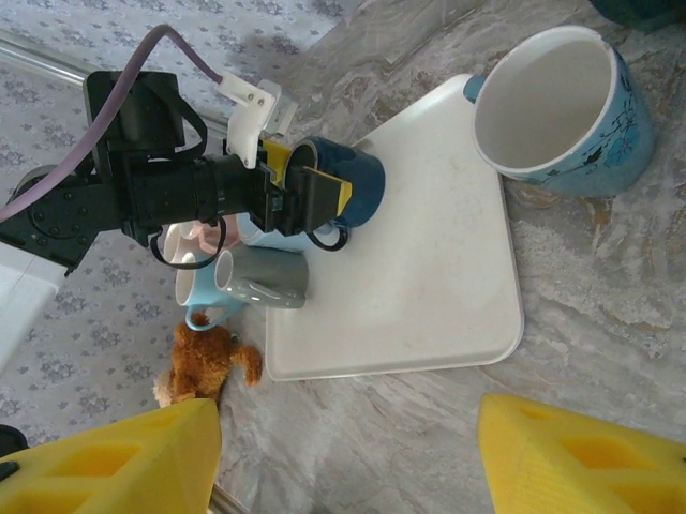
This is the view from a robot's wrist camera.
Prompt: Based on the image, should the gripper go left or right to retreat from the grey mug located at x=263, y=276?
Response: right

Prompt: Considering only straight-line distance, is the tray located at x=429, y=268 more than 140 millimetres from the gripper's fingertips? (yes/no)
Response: yes

